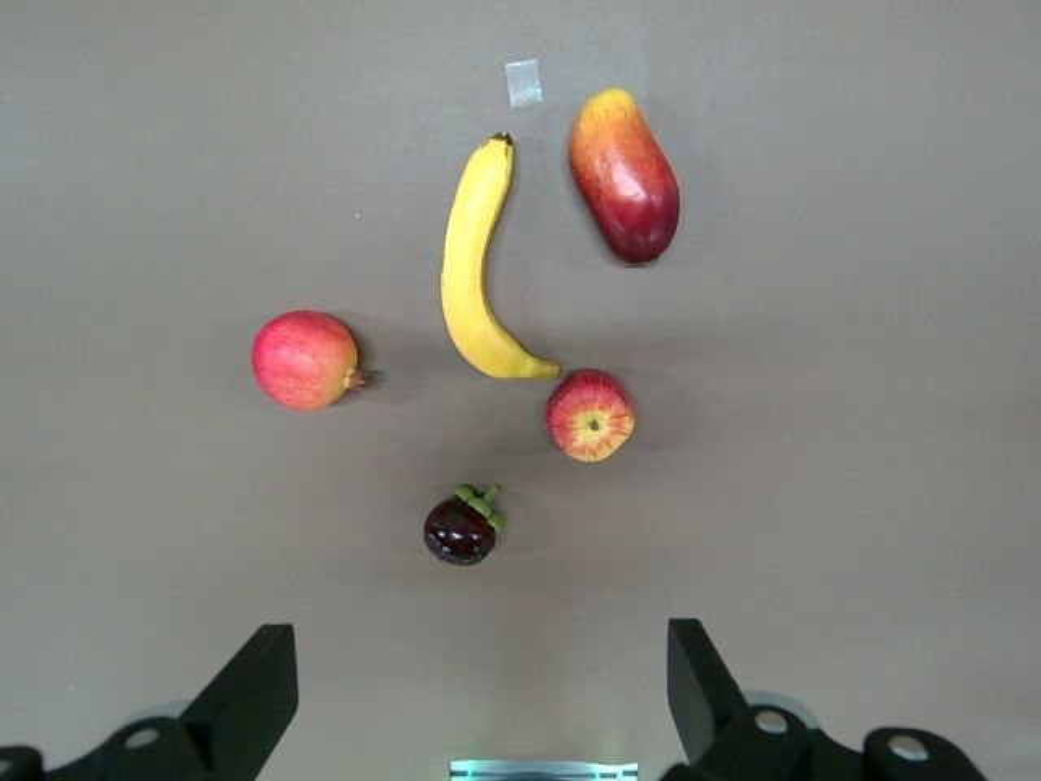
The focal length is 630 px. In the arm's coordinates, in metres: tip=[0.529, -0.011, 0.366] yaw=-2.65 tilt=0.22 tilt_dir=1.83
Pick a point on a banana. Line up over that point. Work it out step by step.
Banana: pixel (475, 269)
Where the gripper would land: (535, 338)
Error right in the picture ≈ -0.043 m
Error up in the picture ≈ 0.060 m
Picture right, in the arm's axes = (cos(yaw), sin(yaw)) = (cos(-2.65), sin(-2.65)) = (-0.882, -0.472)
Picture up, in the arm's axes = (-sin(yaw), cos(yaw)) = (0.472, -0.882)
Move = error right × picture right + error up × picture up = -0.043 × (-0.882, -0.472) + 0.060 × (0.472, -0.882) = (0.066, -0.033) m
Goal = tip + move = (0.529, -0.011) + (0.066, -0.033) = (0.595, -0.044) m
Length of the move = √(0.066² + (-0.033)²) = 0.074 m
Lined up already (within 0.02 m)? 0.074 ≥ 0.02, so no
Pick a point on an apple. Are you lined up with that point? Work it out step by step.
Apple: pixel (591, 417)
Where the gripper would land: (535, 338)
Error right in the picture ≈ 0.043 m
Error up in the picture ≈ -0.047 m
Picture right, in the arm's axes = (cos(yaw), sin(yaw)) = (cos(-2.65), sin(-2.65)) = (-0.882, -0.472)
Picture up, in the arm's axes = (-sin(yaw), cos(yaw)) = (0.472, -0.882)
Move = error right × picture right + error up × picture up = 0.043 × (-0.882, -0.472) + (-0.047) × (0.472, -0.882) = (-0.060, 0.021) m
Goal = tip + move = (0.529, -0.011) + (-0.060, 0.021) = (0.469, 0.010) m
Length of the move = √((-0.060)² + 0.021²) = 0.064 m
Lined up (within 0.02 m)? 0.064 ≥ 0.02, so no
